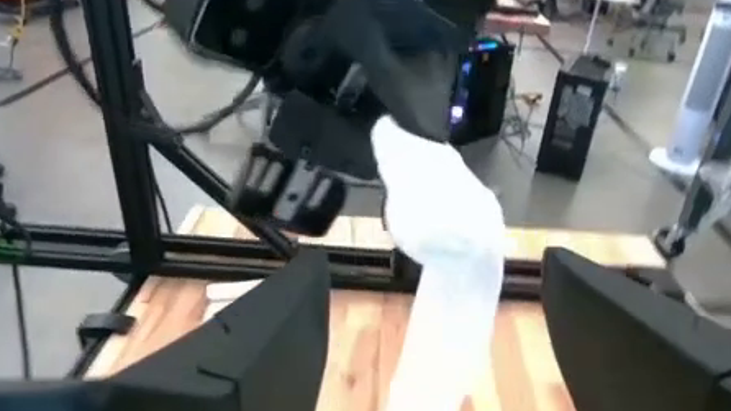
the roll at pixel (430, 200) depth estimate (millimeters): 167
